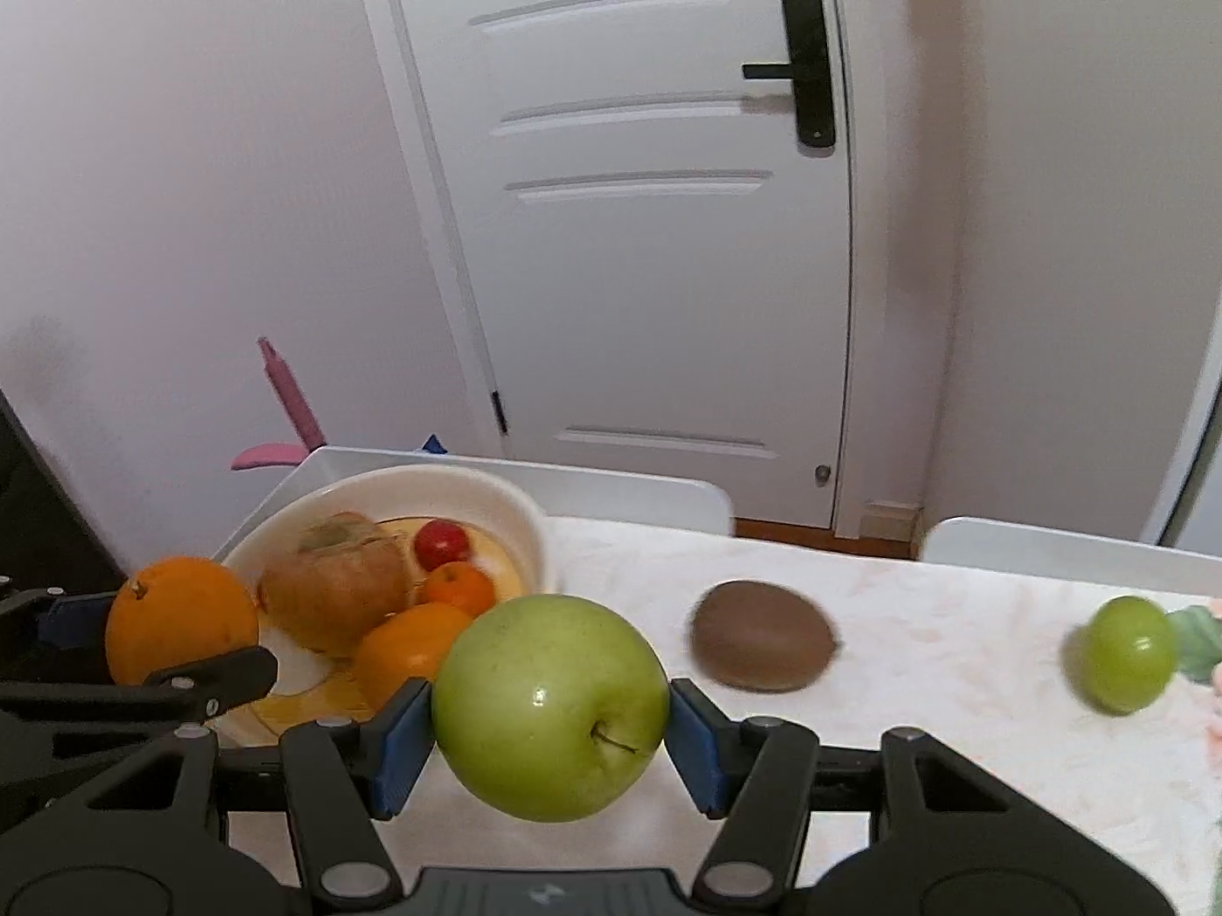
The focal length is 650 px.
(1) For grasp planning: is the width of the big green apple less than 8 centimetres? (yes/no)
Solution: Yes
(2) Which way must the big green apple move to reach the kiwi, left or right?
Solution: Right
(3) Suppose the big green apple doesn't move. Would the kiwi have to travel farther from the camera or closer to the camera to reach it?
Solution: Closer
